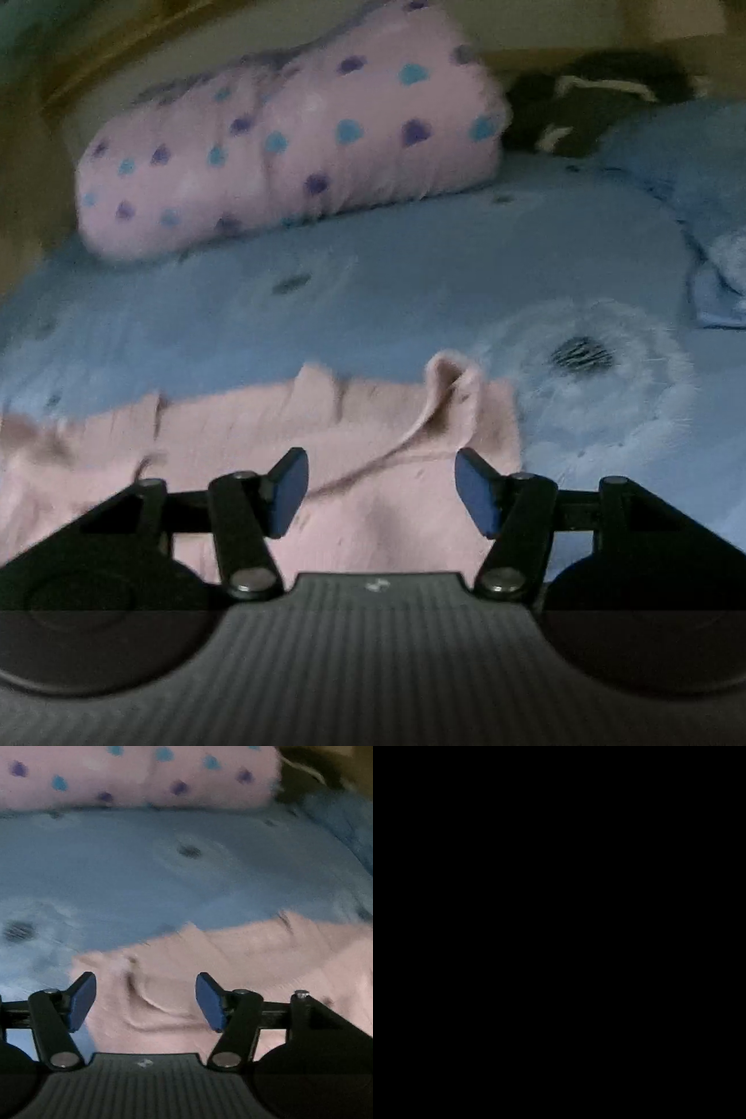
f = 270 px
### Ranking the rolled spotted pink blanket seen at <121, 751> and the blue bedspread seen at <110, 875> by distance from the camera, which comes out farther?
The rolled spotted pink blanket

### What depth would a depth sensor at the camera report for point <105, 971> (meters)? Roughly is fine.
0.26 metres

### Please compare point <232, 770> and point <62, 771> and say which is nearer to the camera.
Point <62, 771>

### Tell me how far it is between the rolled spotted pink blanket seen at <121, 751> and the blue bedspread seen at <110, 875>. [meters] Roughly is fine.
0.34 metres

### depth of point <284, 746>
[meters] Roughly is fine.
1.03 metres

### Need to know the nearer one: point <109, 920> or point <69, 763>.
Point <109, 920>

